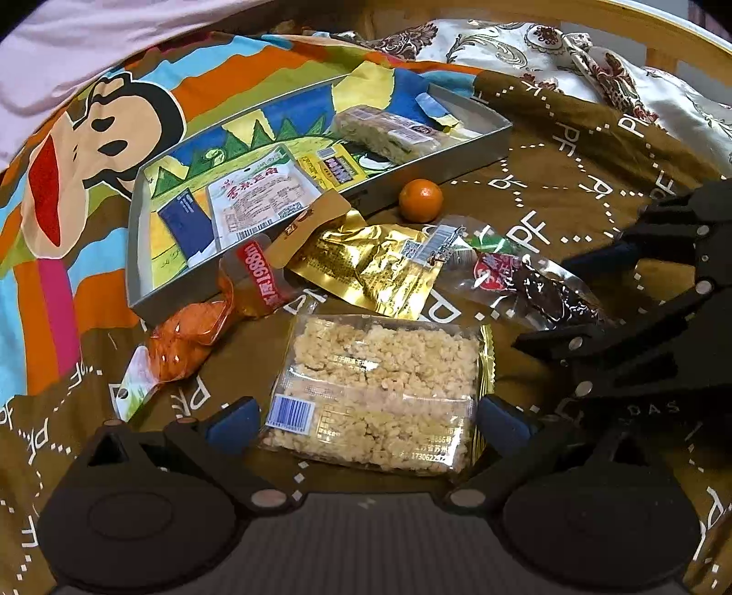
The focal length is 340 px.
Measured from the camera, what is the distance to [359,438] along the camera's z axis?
139 millimetres

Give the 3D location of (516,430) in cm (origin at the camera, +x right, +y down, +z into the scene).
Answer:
(5.0, 3.8, 10.3)

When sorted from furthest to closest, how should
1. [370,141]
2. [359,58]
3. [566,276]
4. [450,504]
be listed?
[359,58], [370,141], [566,276], [450,504]

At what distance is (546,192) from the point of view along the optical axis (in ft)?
0.78

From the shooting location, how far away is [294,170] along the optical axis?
29.2 cm

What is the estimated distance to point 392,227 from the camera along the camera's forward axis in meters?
0.21

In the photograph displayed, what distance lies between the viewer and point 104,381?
0.18 metres

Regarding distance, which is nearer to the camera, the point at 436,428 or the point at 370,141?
the point at 436,428

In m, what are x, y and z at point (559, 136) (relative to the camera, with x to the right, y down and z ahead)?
(0.184, -0.177, 0.257)

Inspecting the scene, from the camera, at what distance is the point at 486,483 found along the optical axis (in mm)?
64

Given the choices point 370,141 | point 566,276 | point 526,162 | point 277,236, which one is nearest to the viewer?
point 566,276

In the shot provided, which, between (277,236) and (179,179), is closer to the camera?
(277,236)

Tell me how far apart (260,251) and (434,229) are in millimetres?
109

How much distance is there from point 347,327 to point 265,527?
0.401 feet

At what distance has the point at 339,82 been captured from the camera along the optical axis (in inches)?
14.75

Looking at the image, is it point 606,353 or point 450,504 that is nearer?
point 450,504

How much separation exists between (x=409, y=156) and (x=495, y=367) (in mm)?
191

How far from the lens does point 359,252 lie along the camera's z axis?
0.673 feet

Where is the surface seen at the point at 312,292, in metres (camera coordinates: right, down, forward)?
(-0.036, -0.017, 0.212)

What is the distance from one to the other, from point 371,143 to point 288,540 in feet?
1.06

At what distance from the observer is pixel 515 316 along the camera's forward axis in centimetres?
17.8

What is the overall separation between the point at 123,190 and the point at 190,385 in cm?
31.4

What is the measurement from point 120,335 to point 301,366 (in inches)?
6.90
